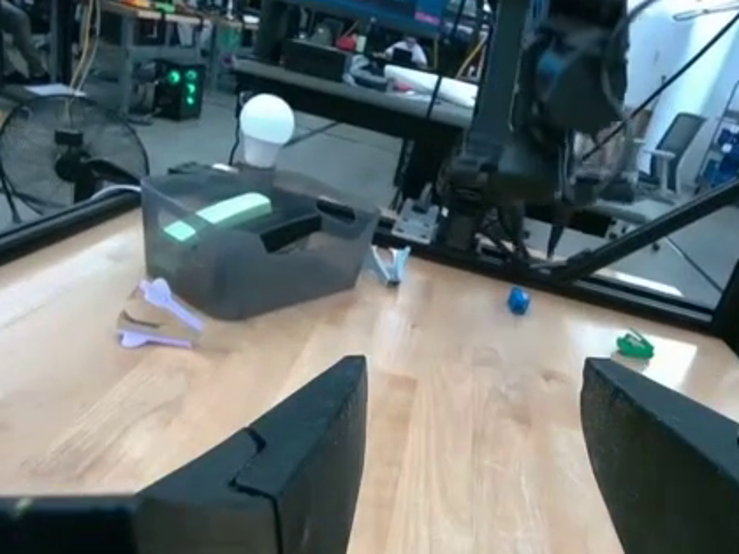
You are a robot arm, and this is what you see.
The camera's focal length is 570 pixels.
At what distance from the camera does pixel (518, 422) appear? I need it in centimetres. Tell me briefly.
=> Looking through the camera, pixel (518, 422) is about 42.4 cm away.
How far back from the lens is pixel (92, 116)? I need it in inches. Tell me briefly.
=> The estimated depth of pixel (92, 116) from the camera is 100.8 in.
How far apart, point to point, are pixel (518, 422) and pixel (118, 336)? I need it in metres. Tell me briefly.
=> Between pixel (518, 422) and pixel (118, 336), the distance is 0.300 m.
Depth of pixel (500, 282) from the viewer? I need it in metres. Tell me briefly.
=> The distance between the lens and pixel (500, 282) is 0.695 m.
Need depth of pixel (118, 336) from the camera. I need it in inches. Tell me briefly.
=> The distance between the lens and pixel (118, 336) is 16.7 in.
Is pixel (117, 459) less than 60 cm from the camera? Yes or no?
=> Yes
